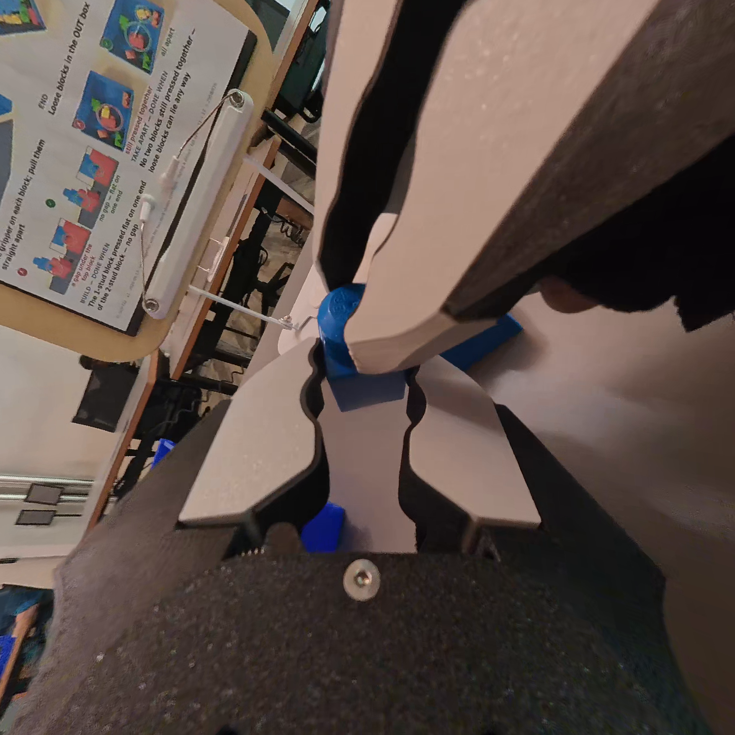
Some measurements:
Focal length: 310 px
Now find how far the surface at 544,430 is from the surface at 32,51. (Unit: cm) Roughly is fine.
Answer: It's about 45 cm.
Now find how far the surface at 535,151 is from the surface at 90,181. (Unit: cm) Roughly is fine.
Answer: It's about 36 cm.
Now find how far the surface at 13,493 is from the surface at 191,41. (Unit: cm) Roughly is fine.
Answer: It's about 575 cm.
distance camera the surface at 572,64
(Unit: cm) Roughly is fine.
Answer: Its depth is about 3 cm.
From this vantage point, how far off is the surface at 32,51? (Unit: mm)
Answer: Around 234 mm.
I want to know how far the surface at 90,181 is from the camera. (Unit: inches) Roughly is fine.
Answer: Somewhere near 10 in.
